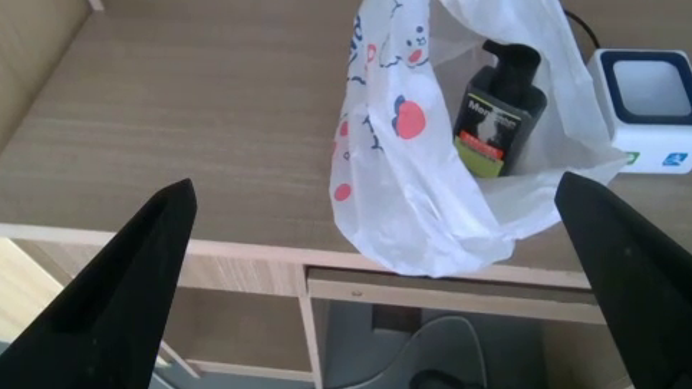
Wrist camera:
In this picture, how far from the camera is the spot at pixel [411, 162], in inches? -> 13.4 in or so.
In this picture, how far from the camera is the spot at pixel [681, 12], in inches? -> 25.6 in or so.
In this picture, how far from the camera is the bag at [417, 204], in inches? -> 13.4 in or so.
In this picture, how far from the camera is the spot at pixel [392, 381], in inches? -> 40.3 in or so.
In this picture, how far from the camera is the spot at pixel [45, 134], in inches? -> 19.3 in or so.
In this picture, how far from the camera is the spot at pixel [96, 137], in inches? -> 19.2 in or so.
